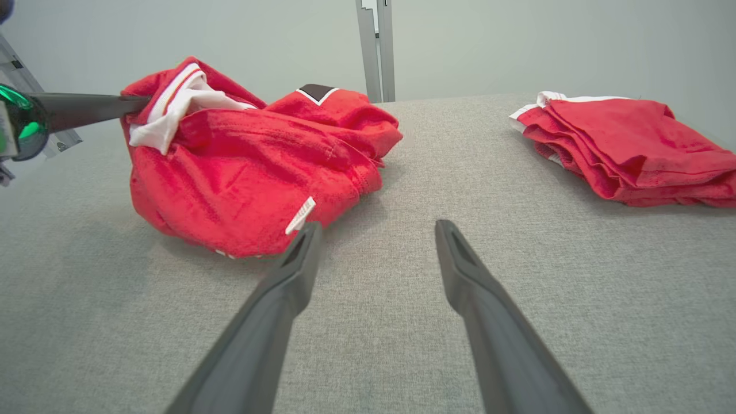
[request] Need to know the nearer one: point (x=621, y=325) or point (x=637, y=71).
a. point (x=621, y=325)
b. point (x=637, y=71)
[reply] a
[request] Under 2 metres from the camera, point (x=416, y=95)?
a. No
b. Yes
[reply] b
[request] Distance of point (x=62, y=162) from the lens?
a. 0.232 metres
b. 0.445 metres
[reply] b
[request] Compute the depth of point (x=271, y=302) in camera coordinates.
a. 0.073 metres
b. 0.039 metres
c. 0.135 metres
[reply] a
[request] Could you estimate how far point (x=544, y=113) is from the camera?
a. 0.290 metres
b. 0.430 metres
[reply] a
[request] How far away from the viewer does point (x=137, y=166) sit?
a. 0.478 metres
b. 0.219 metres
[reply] b
